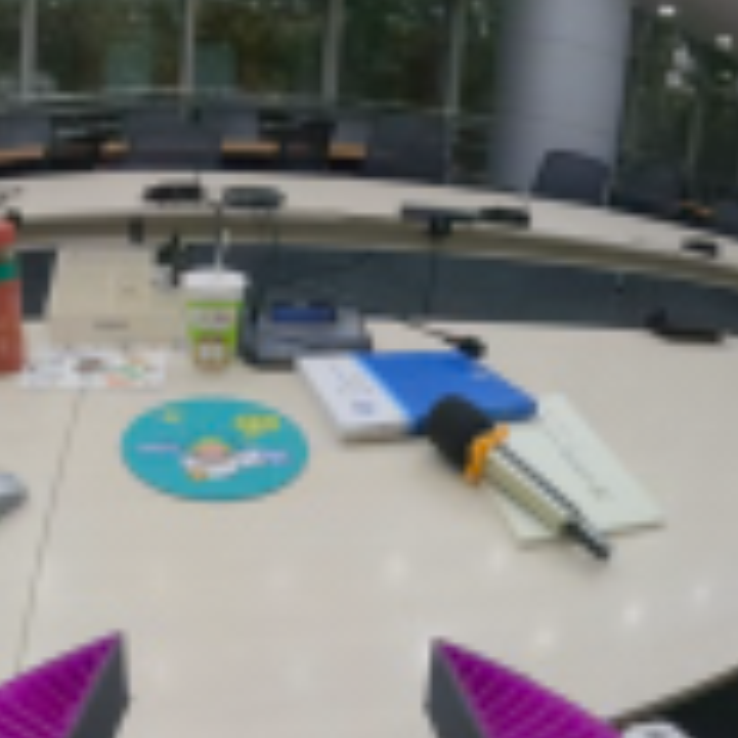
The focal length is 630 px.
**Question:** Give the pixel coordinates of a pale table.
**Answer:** 268,619

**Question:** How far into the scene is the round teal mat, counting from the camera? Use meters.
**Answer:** 0.70 meters

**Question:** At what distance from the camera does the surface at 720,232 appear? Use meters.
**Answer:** 3.87 meters

